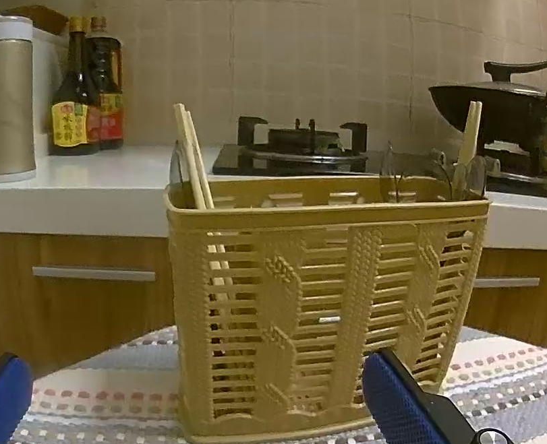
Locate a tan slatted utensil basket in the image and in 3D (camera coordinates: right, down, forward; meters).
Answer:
(323, 299), at (0.025, 0.038, 0.201)

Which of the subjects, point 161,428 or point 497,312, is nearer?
point 161,428

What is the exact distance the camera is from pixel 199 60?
89.7 centimetres

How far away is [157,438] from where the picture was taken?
0.714 ft

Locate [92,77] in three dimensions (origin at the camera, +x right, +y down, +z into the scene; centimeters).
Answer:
(-34.5, -29.1, 72.4)

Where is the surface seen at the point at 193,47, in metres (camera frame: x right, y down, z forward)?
(-0.172, -0.406, 0.888)

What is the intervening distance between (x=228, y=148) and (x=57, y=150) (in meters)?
0.32

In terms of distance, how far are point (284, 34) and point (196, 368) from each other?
2.843 ft

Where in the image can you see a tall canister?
[6, 98]

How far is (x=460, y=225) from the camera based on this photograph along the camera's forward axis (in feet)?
0.70

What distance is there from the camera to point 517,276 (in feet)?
1.48

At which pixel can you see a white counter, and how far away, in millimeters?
[90,186], 386 millimeters

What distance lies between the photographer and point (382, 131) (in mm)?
972

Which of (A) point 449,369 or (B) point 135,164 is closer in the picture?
(A) point 449,369

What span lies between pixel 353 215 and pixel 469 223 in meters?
0.08

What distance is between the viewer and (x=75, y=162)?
584 millimetres

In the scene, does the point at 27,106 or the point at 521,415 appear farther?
the point at 27,106

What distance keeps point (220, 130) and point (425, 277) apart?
792mm

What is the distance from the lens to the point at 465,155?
244 mm

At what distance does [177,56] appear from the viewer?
0.89 metres
